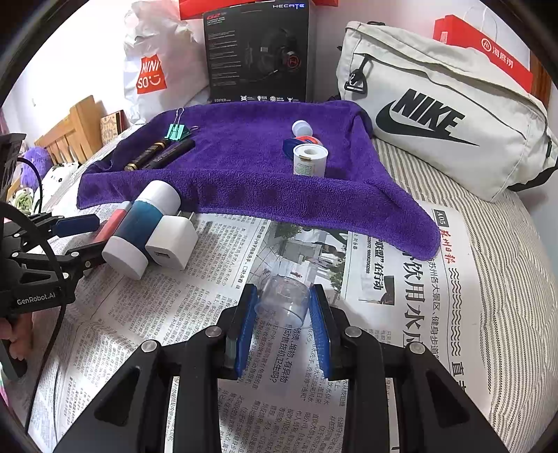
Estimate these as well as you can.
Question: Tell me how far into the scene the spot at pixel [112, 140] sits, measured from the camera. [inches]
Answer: 14

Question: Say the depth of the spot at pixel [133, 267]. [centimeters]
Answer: 12

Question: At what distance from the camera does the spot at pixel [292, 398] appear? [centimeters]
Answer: 8

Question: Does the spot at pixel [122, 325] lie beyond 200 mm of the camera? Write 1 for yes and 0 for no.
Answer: 0

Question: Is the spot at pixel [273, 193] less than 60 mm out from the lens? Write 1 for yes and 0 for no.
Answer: 0

